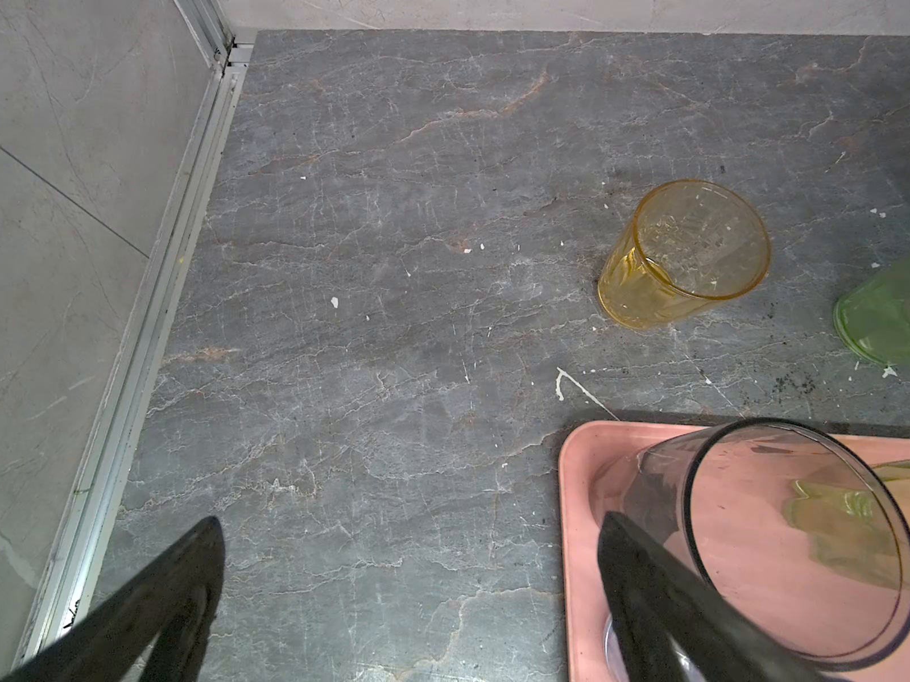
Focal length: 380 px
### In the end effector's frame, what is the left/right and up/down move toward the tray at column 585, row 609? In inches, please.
right 4.7 in, down 7.6 in

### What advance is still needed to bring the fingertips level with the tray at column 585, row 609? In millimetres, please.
89 mm

